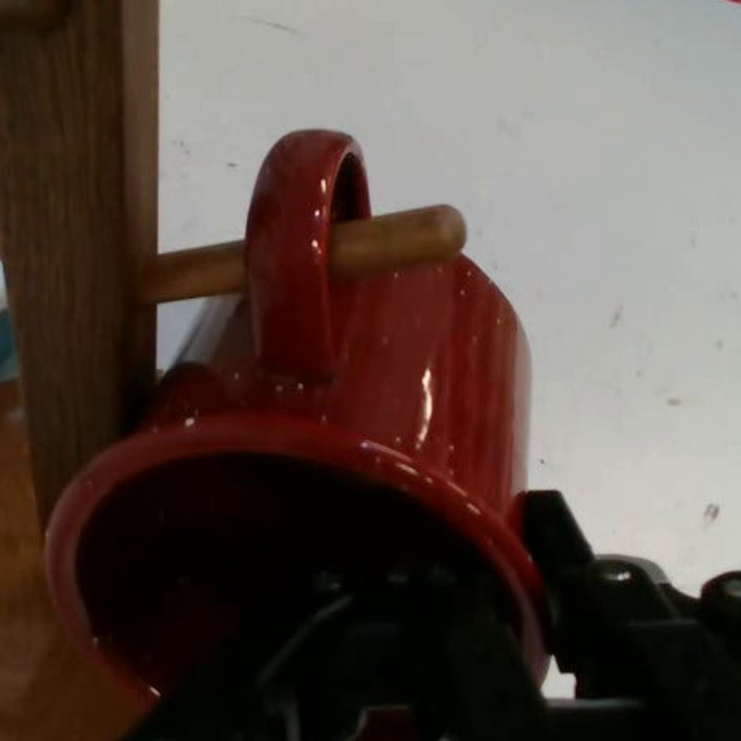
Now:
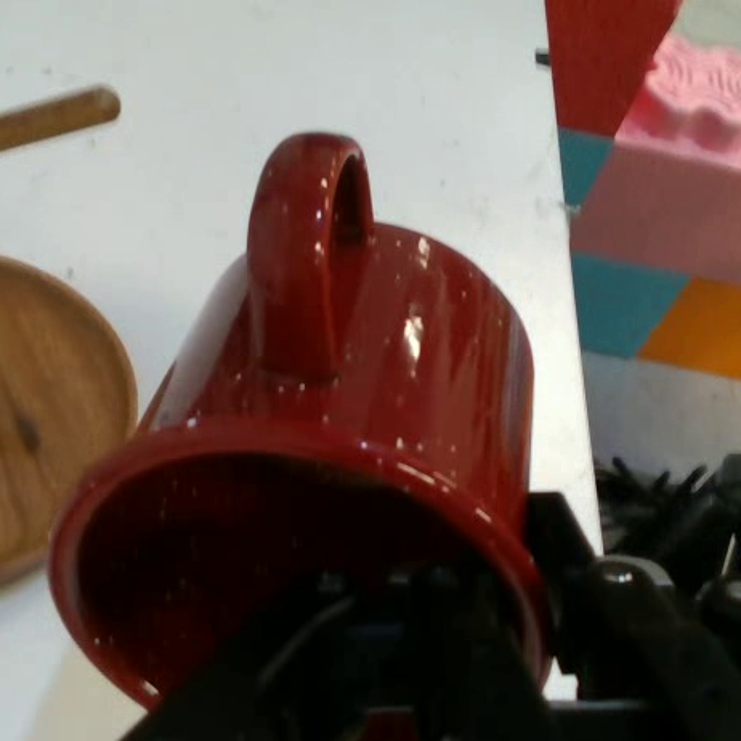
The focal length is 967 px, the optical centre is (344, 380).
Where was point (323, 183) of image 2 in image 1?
moved
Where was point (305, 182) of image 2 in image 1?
moved
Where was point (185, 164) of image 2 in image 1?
hidden
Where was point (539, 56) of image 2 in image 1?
out of view
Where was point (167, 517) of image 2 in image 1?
moved
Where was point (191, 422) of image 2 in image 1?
moved
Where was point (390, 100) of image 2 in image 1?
[652, 240]
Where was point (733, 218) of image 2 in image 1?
out of view
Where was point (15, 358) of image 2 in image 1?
hidden
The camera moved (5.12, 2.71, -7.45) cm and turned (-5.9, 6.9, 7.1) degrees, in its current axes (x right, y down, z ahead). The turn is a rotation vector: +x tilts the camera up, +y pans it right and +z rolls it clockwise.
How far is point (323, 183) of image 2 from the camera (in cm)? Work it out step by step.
In image 1: it moved, so can't triangulate
Depth: about 14.4 cm
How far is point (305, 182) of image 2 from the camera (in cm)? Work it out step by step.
In image 1: it moved, so can't triangulate
Depth: about 14.3 cm
